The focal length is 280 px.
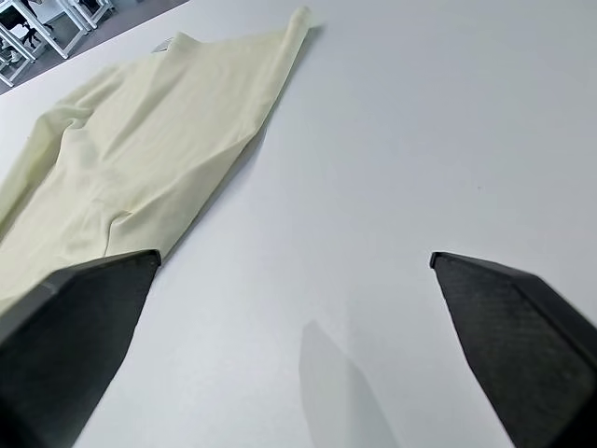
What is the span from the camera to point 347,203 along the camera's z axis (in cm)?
15.8

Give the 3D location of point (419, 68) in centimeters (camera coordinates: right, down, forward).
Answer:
(8.1, -11.5, 19.0)

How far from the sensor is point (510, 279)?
2.42 inches

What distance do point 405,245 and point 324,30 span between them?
0.232 metres

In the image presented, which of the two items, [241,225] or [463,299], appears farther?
[241,225]

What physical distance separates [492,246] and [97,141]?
0.362m

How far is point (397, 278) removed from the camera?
12.8 cm

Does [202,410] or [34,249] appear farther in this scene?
[34,249]

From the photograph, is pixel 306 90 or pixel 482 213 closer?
pixel 482 213

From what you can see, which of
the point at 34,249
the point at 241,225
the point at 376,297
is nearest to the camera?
the point at 376,297

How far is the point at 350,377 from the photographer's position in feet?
0.374

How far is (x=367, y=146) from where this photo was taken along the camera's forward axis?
17.3 centimetres

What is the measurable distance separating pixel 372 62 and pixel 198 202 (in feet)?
0.538

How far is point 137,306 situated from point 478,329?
9.5 centimetres

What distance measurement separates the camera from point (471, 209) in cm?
13.2

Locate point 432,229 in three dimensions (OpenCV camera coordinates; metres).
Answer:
(0.063, -0.005, 0.134)

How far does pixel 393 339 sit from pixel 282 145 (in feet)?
0.482

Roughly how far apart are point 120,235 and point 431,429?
0.200 meters

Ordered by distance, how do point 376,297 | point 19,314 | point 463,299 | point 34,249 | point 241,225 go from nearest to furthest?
point 19,314 → point 463,299 → point 376,297 → point 241,225 → point 34,249

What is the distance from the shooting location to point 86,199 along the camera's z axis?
0.805ft

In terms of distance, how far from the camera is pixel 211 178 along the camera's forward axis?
20.0cm

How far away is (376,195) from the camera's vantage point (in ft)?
0.506

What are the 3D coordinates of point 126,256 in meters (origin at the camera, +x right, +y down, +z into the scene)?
(-0.050, 0.005, 0.083)
